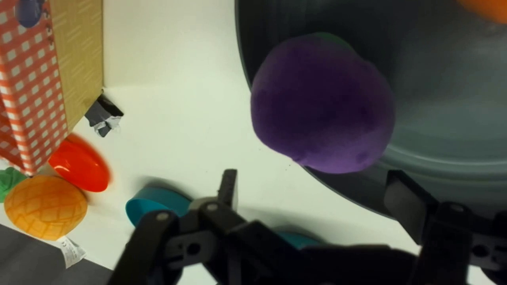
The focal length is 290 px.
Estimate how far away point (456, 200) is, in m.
0.20
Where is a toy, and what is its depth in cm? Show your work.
Position in the image: (323, 102)
Opposite edges: (259, 68), (389, 140)
Apparent size = √((389 - 259)² + (140 - 68)²) = 149 px
Real size ≈ 7.6 cm
Depth = focal length × real size / apparent size = 290 × 7.6 / 149 = 14.8 cm
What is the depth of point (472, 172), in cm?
19.1
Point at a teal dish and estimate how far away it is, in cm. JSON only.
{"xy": [158, 201], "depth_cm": 33.2}
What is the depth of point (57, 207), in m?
0.39
